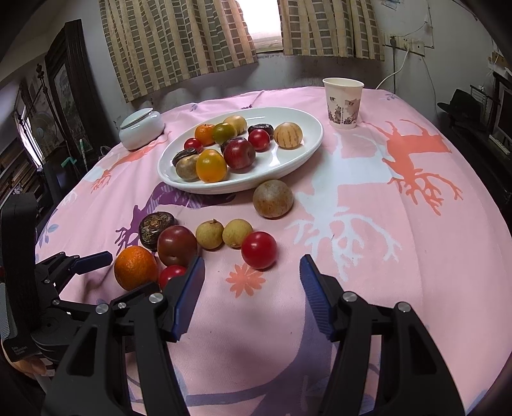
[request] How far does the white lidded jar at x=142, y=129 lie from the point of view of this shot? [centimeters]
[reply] approximately 42 centimeters
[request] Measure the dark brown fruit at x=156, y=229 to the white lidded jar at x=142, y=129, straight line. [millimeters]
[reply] approximately 380 millimeters
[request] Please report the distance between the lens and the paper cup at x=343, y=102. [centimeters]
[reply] approximately 26 centimeters
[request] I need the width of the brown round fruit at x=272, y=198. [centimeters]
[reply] approximately 4 centimeters
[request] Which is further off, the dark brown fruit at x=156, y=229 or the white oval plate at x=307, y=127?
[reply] the white oval plate
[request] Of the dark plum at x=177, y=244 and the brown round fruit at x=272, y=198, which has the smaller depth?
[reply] the dark plum
